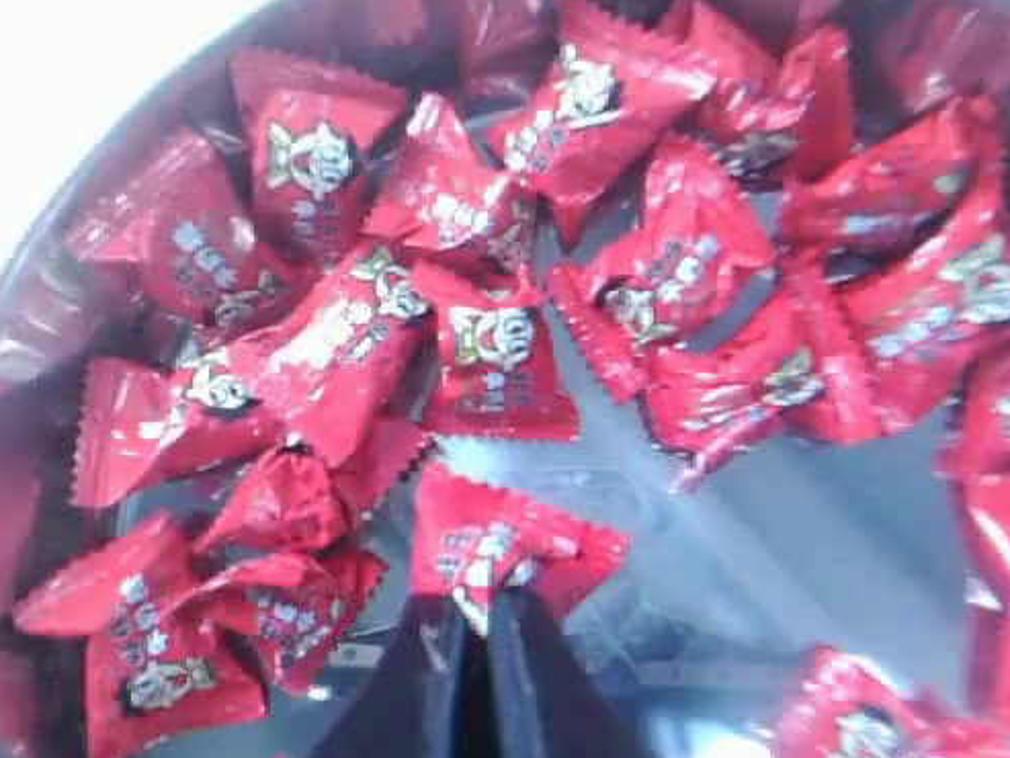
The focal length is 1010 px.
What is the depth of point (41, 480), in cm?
18.7
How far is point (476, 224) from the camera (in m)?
0.17
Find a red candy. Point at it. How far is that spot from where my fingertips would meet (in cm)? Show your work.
Where the fingertips would meet: at (479, 663), depth ≈ 12.0 cm
Red candy: at (316, 119), depth ≈ 17.1 cm
Ahead = object depth − fingertip depth = 17.1 − 12.0 = 5.1 cm
Right of the fingertips ≈ -2.8 cm
Down from the fingertips ≈ -7.9 cm
Distance = √(ahead² + right² + down²) = √(5.1² + (-2.8)² + (-7.9)²) = 9.8 cm
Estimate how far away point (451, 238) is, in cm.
17.7
